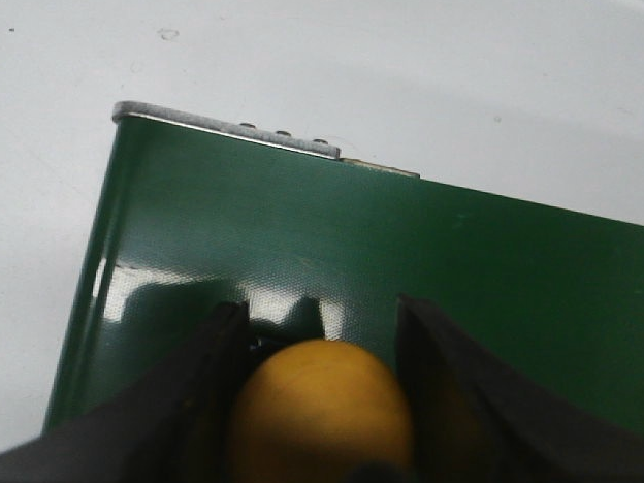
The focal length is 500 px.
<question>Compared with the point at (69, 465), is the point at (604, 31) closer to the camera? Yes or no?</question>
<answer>No</answer>
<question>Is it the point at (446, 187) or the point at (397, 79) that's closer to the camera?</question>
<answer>The point at (446, 187)</answer>
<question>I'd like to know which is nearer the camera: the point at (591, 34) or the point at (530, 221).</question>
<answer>The point at (530, 221)</answer>
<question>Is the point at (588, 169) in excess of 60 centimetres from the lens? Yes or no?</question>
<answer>No</answer>
